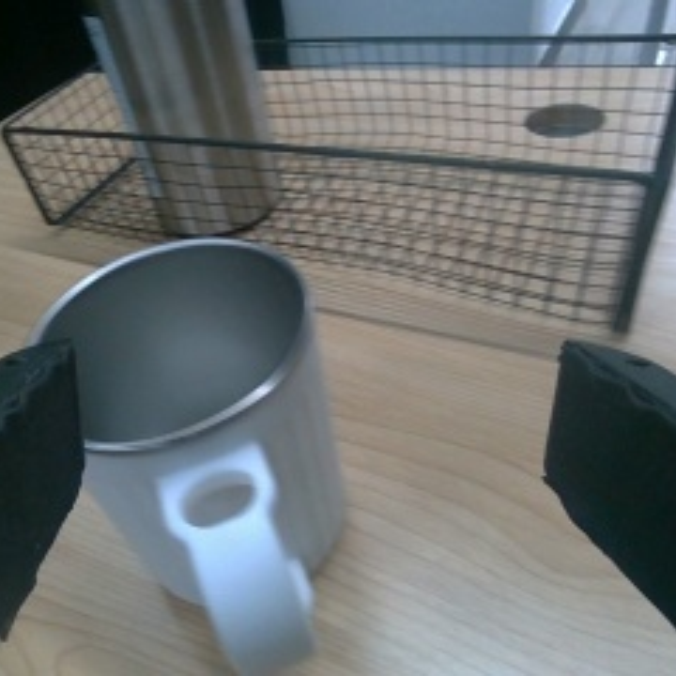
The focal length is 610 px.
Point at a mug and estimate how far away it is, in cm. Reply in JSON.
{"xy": [184, 322], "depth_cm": 22.2}
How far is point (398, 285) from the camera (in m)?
0.320
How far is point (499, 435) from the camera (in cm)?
24.2
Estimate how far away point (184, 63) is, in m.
0.326
